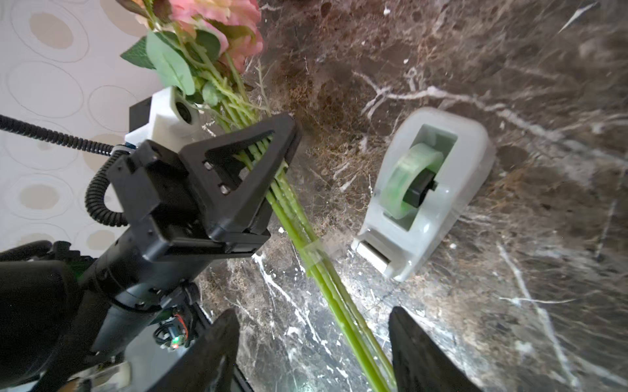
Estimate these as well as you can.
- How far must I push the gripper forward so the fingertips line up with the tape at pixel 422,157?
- Roughly 6.9 centimetres ahead of the tips.
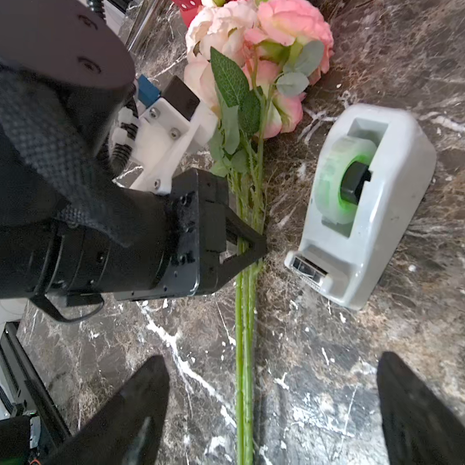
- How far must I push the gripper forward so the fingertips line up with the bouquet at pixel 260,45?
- Roughly 19.5 centimetres ahead of the tips.
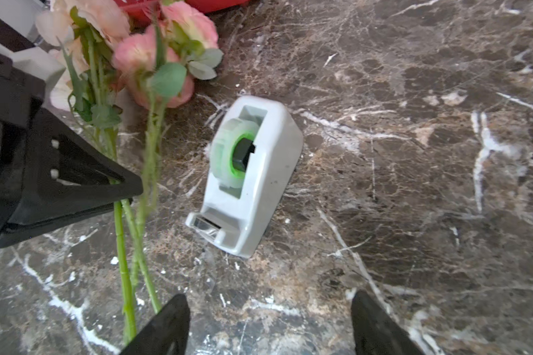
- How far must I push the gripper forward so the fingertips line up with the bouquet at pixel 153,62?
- Roughly 17.9 centimetres ahead of the tips.
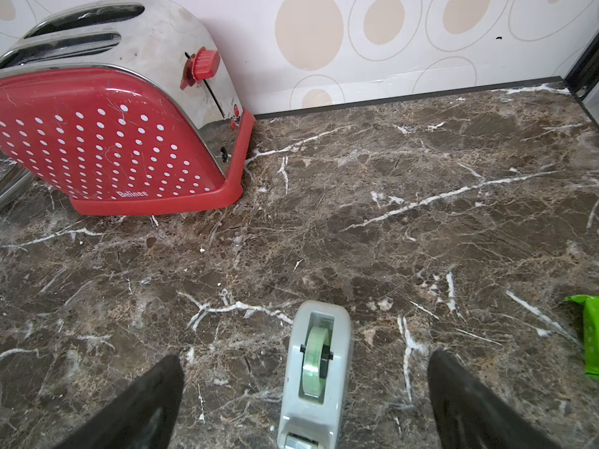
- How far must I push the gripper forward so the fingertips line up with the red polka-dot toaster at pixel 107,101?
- Roughly 19.2 centimetres ahead of the tips.
